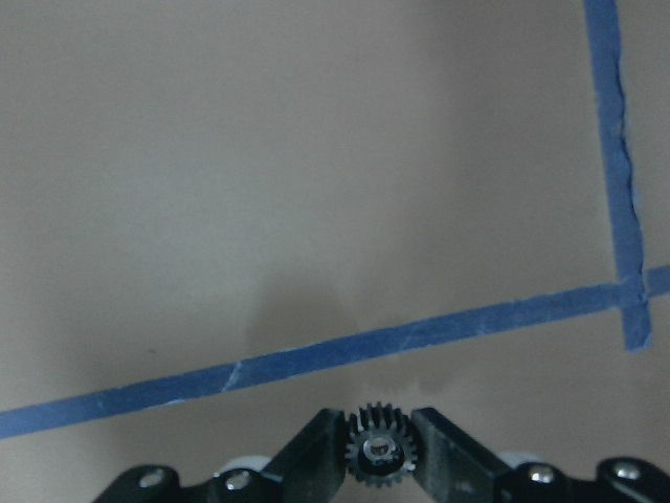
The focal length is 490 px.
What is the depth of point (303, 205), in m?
0.157
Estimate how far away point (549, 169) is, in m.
0.156
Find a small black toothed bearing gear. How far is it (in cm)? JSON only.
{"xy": [375, 466], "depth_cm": 11.5}
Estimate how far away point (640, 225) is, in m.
0.159
